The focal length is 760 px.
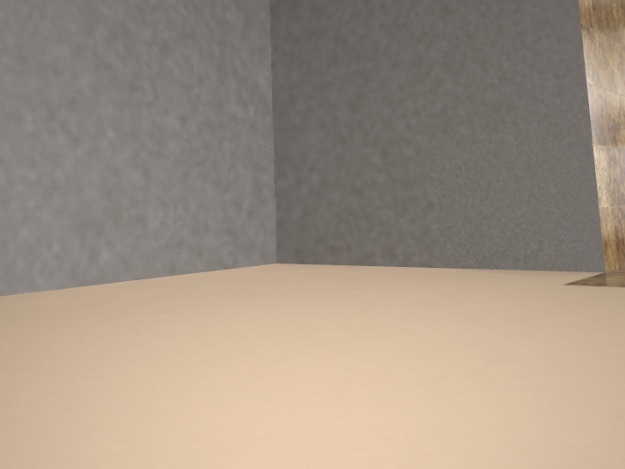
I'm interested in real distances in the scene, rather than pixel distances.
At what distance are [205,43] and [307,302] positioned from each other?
2478 mm

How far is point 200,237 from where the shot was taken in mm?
5134

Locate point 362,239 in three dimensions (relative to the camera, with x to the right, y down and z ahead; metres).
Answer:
(0.34, 0.02, 5.35)

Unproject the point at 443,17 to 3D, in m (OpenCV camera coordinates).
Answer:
(0.87, -1.42, 4.88)

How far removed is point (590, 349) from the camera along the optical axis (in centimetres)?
222

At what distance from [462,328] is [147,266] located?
2.62m

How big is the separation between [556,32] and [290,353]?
3.10 meters

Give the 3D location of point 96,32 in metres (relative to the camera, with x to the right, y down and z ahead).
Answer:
(-1.30, -1.19, 4.38)

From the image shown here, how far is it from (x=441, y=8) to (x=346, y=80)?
862 mm

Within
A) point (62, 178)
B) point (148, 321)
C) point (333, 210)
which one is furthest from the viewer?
point (333, 210)

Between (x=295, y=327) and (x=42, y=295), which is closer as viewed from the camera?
(x=295, y=327)

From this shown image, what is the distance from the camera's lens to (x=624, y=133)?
4997 mm

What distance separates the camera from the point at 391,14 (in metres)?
5.11

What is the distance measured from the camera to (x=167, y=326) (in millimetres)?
2803

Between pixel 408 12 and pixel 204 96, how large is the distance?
1.52 meters

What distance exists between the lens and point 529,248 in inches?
184

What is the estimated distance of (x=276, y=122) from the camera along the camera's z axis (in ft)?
18.8

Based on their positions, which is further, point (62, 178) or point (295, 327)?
point (62, 178)

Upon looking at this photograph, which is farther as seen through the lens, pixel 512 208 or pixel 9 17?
pixel 512 208

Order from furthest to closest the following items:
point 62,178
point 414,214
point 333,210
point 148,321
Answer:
point 333,210
point 414,214
point 62,178
point 148,321

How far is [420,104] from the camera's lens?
198 inches

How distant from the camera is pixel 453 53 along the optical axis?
486 cm

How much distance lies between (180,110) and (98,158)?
76 centimetres
